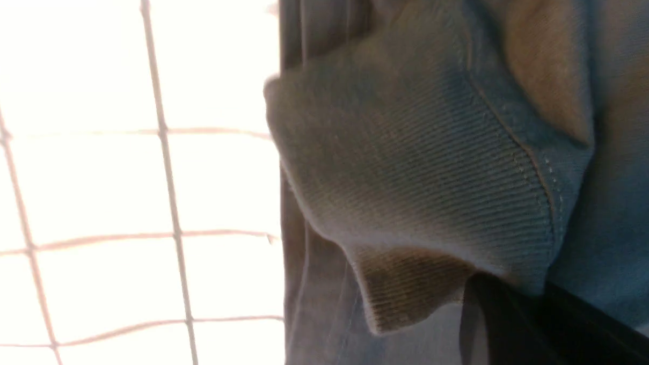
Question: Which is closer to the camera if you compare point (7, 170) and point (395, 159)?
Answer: point (395, 159)

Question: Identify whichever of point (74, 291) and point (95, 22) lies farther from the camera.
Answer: point (74, 291)

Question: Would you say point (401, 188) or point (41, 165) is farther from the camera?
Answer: point (41, 165)

